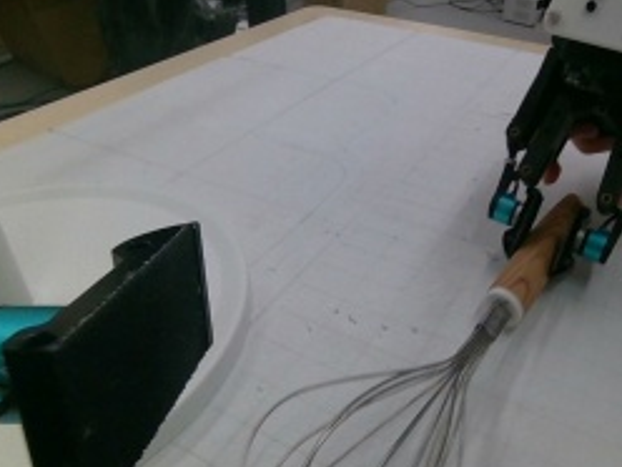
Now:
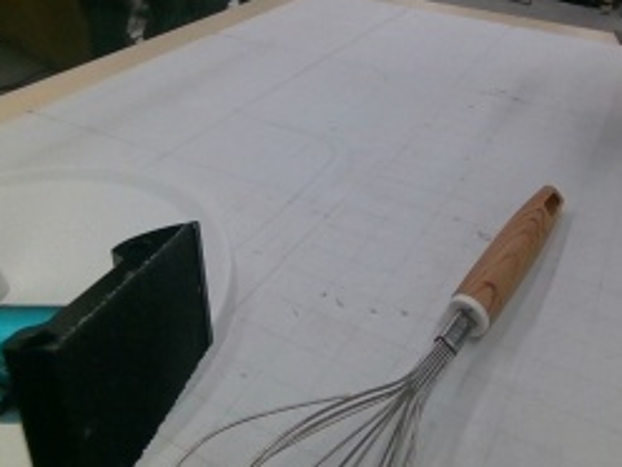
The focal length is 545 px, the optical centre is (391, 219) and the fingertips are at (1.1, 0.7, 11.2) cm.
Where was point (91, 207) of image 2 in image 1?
[111, 224]
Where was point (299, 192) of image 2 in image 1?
[312, 210]
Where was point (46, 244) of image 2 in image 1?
[68, 259]
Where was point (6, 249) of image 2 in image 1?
[30, 264]
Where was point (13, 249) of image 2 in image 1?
[37, 264]
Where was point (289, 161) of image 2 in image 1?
[301, 181]
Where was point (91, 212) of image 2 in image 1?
[111, 229]
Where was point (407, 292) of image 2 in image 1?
[417, 310]
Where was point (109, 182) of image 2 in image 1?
[127, 199]
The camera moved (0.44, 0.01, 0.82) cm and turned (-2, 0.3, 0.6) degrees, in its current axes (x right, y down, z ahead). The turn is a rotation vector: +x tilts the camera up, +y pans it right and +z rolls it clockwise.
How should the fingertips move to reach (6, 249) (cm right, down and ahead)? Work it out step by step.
Same point in image 1: (30, 264)
Lens distortion: small
Corrected for the turn = (30, 264) rotated by (2, -0.3, -0.6) degrees = (27, 249)
Shift in x = 27 - 6 = 21 px
Pixels from centre = 27 - 391 = -364 px
Depth = (focal length * move right - pixels from centre * move ahead) / shift = (545 * 0.44 - (-364) * 0.82) / 21 = (239.8 - (-298.48)) / 21 = 538.28 / 21 = 25.6 cm
Right of the camera: about -18.3 cm
Down from the camera: about 1.4 cm
Offset = (right, down, depth) - fingertips = (-18.3, 1.4, 25.6) - (1.1, 0.7, 11.2) = (-19.4, 0.7, 14.4) cm
Between the fingers? no
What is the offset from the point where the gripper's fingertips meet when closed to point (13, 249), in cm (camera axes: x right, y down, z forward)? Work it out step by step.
Same point in image 1: (37, 264)
Lens distortion: small
Corrected for the turn = (37, 264) rotated by (2, -0.3, -0.6) degrees = (34, 249)
Shift in x = 34 - 13 = 21 px
Pixels from centre = 34 - 391 = -357 px
Depth = (focal length * move right - pixels from centre * move ahead) / shift = (545 * 0.44 - (-357) * 0.82) / 21 = (239.8 - (-292.74)) / 21 = 532.54 / 21 = 25.4 cm
Right of the camera: about -17.8 cm
Down from the camera: about 1.4 cm
Offset = (right, down, depth) - fingertips = (-17.8, 1.4, 25.4) - (1.1, 0.7, 11.2) = (-18.9, 0.7, 14.2) cm
Between the fingers? no
